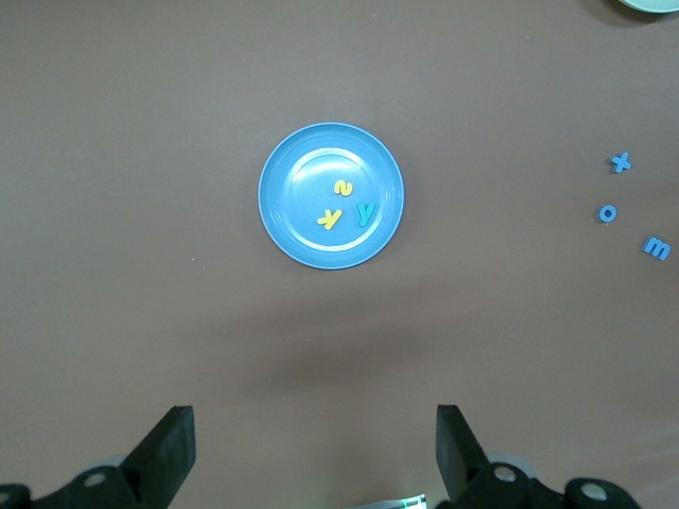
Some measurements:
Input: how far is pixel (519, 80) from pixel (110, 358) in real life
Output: 71.0 cm
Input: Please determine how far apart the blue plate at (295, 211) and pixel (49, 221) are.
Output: 34.3 cm
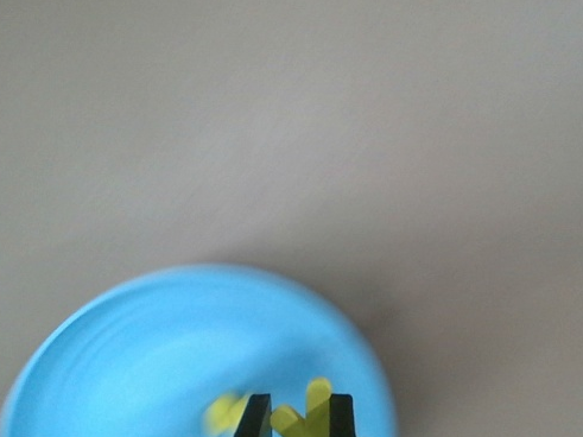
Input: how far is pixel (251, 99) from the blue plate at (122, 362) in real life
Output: 15.8 cm
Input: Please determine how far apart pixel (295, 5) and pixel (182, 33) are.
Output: 6.3 cm
